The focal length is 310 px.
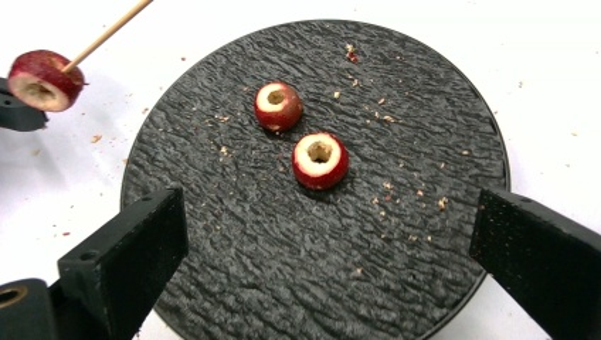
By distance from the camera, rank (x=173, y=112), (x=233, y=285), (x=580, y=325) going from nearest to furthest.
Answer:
(x=580, y=325), (x=233, y=285), (x=173, y=112)

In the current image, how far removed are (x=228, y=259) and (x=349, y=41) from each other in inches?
6.14

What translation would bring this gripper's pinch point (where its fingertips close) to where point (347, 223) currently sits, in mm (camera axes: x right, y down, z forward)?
(17, 22, 50)

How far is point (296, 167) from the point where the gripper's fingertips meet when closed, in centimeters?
5.1

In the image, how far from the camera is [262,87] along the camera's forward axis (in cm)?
18.9

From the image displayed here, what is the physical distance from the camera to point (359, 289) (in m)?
0.142

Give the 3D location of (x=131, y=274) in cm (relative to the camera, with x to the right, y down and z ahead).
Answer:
(-3.5, 2.2, 6.4)

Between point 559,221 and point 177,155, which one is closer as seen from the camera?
point 559,221

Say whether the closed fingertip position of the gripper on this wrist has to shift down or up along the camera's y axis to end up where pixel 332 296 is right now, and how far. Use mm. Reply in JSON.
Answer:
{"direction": "down", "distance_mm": 53}

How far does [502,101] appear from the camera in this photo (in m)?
0.188

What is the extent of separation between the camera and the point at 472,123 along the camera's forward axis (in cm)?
16.3

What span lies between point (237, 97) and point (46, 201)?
152 mm

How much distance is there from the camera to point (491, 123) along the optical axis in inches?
6.25

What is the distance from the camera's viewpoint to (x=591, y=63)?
0.188 meters

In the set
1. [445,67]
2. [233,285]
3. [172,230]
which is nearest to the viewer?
[172,230]

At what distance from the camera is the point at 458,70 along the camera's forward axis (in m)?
0.175

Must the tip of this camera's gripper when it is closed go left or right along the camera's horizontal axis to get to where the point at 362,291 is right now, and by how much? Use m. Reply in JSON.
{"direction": "right", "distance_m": 0.020}

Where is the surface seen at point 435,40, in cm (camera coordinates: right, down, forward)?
(9.6, -9.1, 21.6)

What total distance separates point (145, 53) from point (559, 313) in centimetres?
30.3

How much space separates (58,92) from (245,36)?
11.8 cm

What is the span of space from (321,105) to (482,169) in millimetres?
99

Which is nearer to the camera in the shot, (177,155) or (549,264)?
(549,264)

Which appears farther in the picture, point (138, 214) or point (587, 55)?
point (587, 55)

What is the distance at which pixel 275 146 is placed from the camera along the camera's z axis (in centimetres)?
19.1

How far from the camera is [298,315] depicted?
5.53 inches

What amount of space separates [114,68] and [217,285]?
0.216 metres

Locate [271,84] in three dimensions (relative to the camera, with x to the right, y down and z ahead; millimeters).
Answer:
(-17, -53, 190)
